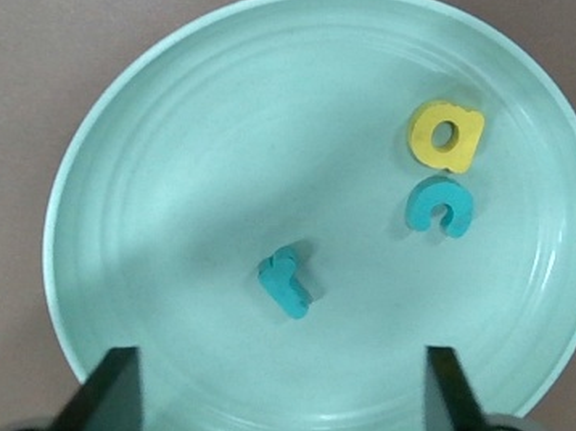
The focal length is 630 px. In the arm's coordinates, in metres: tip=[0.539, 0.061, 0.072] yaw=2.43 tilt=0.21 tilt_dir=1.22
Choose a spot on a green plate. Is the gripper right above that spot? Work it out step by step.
Green plate: at (250, 137)
Spot straight below the gripper: (278, 242)
Offset right in the image: about -0.009 m
Offset up in the image: about 0.041 m
Image right, in the arm's axes = (cos(yaw), sin(yaw)) = (cos(2.43), sin(2.43)) = (-0.757, 0.653)
Image up, in the arm's axes = (-sin(yaw), cos(yaw)) = (-0.653, -0.757)
Move = offset right * image right + offset up * image up = -0.009 * (-0.757, 0.653) + 0.041 * (-0.653, -0.757) = (-0.020, -0.037) m
Goal = tip + move = (0.539, 0.061) + (-0.020, -0.037) = (0.519, 0.024) m
Distance to move = sqrt((-0.020)^2 + (-0.037)^2) = 0.042 m
Lined up (within 0.02 m)? 0.042 >= 0.02, so no
